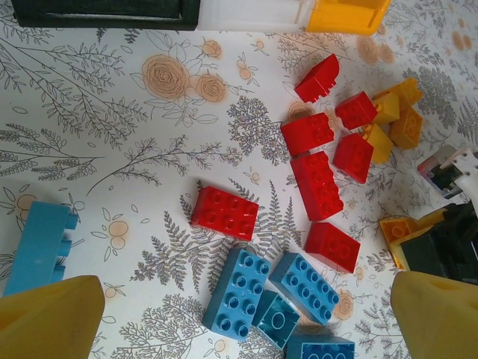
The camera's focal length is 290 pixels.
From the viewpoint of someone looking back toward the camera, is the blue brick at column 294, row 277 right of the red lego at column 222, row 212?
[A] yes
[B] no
[B] no
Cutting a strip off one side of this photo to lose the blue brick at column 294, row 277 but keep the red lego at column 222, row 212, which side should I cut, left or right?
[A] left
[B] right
[B] right
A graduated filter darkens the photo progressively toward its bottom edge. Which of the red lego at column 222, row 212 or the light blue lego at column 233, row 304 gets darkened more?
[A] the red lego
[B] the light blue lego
[B] the light blue lego
